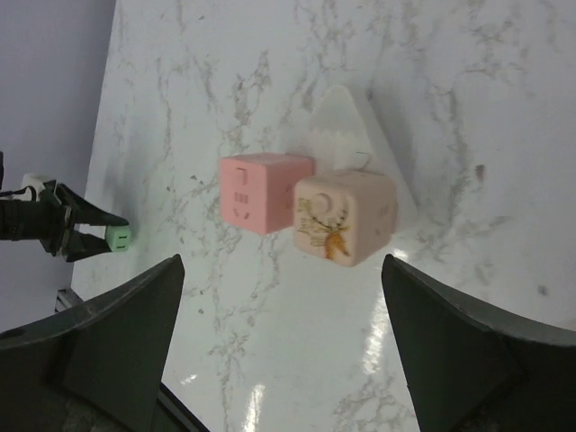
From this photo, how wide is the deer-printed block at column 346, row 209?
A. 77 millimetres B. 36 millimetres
A
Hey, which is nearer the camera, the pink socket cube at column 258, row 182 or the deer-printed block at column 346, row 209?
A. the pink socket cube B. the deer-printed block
B
